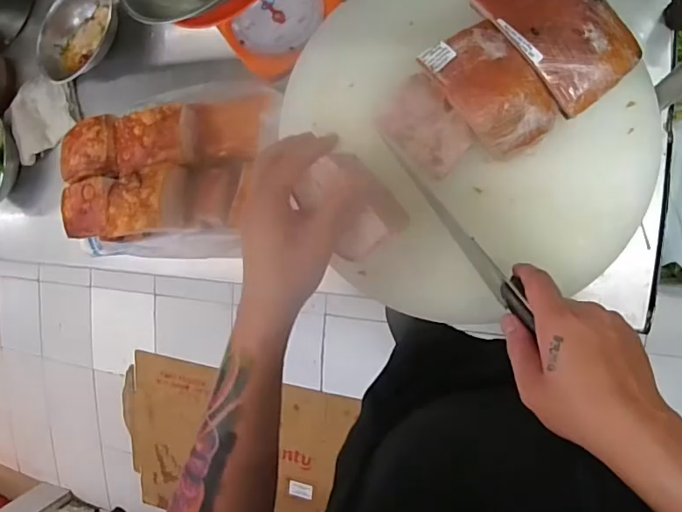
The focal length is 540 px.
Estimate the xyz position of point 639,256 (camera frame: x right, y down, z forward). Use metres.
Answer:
(0.326, -0.006, 0.531)

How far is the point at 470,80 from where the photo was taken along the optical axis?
16.60 inches

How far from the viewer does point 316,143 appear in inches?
18.28

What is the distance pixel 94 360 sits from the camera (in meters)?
1.72

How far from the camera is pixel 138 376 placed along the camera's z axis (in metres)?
1.66

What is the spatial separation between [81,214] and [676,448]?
2.114 ft

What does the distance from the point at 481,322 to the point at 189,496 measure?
1.008 ft

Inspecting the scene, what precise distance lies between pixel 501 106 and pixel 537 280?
0.488 feet

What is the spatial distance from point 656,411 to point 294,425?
4.399 ft

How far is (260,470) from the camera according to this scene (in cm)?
42.7

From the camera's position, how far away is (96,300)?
5.572 feet

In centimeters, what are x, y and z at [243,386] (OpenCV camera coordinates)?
(-7.9, 10.1, 41.6)

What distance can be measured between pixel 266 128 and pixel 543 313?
0.36 metres

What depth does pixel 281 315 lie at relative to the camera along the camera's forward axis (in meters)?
0.42

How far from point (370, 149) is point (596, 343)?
0.938 feet

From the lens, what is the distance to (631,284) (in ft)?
1.76

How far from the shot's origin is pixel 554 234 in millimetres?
457

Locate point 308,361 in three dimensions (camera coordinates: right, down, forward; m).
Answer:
(-0.094, 0.295, 1.506)
